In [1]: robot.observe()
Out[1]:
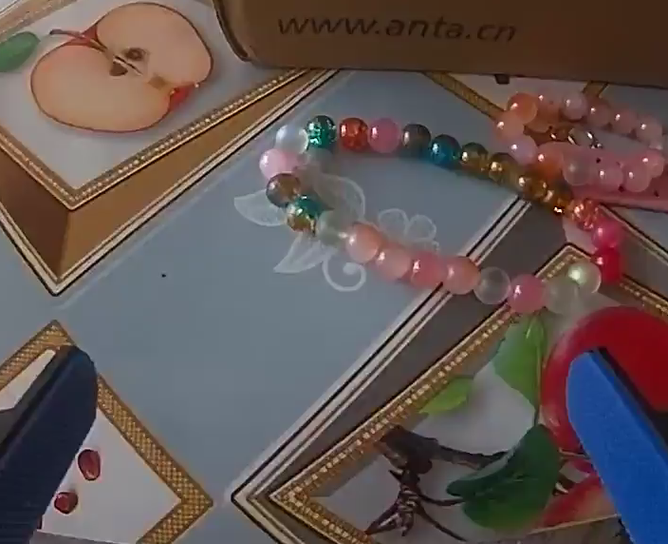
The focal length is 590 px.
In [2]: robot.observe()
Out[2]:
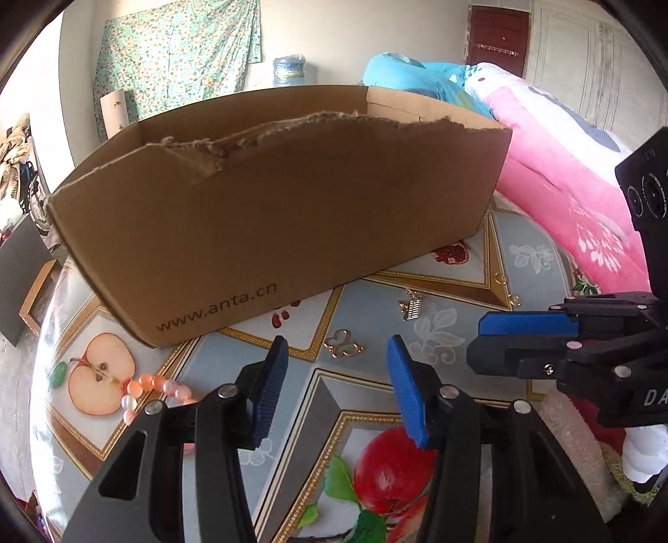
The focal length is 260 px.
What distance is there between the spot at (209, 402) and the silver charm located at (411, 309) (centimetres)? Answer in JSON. {"estimate_cm": 13.1}
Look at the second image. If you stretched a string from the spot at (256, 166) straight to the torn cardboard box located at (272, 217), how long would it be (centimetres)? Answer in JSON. {"estimate_cm": 2.7}
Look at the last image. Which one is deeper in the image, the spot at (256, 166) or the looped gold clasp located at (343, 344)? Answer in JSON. {"estimate": "looped gold clasp located at (343, 344)"}
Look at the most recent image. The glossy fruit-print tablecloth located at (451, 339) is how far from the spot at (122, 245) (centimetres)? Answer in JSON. {"estimate_cm": 18.2}
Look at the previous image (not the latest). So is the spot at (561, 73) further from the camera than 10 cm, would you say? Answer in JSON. {"estimate": true}
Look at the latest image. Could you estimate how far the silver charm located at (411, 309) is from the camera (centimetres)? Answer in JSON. {"estimate_cm": 16.1}
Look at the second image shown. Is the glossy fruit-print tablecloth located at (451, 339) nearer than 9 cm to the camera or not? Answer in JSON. {"estimate": false}
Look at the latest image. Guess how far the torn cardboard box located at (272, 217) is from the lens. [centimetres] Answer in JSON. {"estimate_cm": 10.9}
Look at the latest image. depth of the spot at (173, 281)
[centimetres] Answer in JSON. {"estimate_cm": 10.4}
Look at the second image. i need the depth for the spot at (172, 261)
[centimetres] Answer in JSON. {"estimate_cm": 9.7}
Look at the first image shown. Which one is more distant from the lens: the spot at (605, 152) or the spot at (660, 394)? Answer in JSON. {"estimate": "spot at (605, 152)"}
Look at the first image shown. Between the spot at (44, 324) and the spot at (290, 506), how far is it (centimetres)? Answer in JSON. {"estimate_cm": 8.2}
